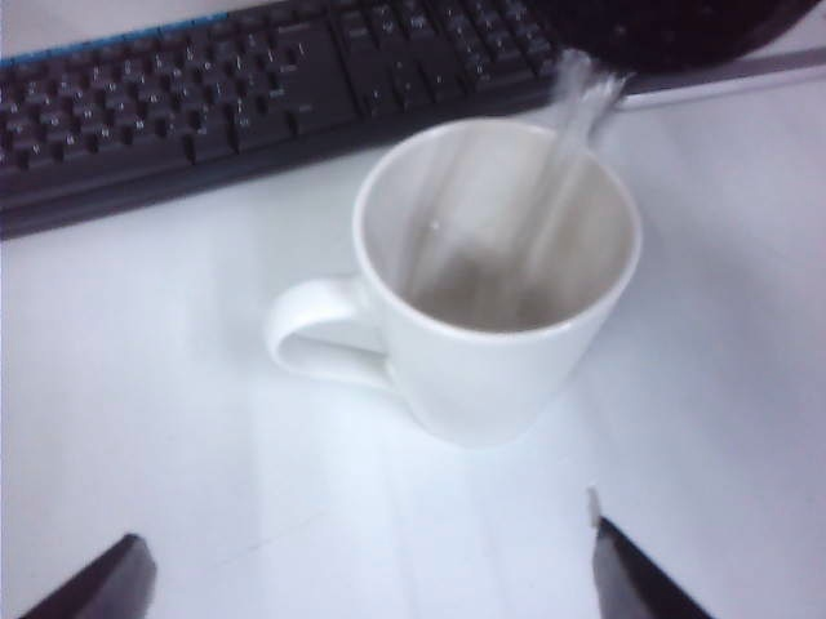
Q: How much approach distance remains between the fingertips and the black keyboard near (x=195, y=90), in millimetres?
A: Approximately 304 millimetres.
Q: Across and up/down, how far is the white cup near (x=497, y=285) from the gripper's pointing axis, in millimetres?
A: Right 41 millimetres / down 38 millimetres.
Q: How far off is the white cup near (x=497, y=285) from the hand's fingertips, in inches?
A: Approximately 7.0 inches.
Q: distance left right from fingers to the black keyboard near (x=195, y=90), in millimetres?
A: Left 129 millimetres.
